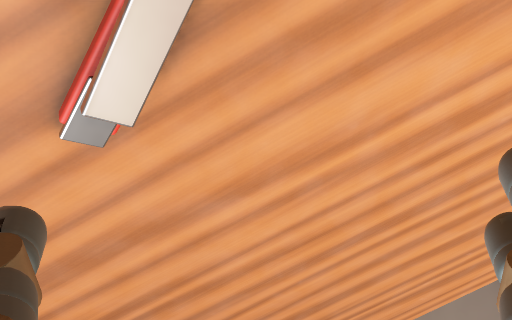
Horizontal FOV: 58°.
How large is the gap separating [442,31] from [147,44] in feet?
0.684

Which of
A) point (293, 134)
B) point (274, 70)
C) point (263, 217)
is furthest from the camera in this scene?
point (263, 217)

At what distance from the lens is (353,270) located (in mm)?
600

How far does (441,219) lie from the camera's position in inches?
22.24

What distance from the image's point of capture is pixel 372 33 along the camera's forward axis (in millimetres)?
306

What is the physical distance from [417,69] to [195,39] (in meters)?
0.174

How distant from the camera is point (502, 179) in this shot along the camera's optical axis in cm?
10.7

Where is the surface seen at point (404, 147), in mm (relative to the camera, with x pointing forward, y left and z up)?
(420, -135, 11)

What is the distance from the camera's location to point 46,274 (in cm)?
39.6

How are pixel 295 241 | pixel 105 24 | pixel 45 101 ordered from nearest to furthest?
pixel 105 24 → pixel 45 101 → pixel 295 241

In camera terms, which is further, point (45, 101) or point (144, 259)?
point (144, 259)

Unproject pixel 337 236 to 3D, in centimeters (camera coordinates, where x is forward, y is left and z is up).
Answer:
(51.2, -9.0, -8.5)

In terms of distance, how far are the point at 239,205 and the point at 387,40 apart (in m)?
0.185

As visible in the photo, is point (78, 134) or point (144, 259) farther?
point (144, 259)

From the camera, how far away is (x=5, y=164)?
0.293m

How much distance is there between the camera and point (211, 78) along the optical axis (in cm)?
29.2

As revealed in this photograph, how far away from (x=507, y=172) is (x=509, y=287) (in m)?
0.025

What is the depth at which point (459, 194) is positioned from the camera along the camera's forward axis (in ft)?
1.733

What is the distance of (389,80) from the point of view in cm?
34.6

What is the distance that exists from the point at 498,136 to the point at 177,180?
0.319m

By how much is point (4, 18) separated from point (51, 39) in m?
0.023

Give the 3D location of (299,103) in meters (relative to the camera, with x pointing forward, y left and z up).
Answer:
(0.334, -0.031, 0.041)

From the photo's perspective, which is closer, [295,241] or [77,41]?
[77,41]
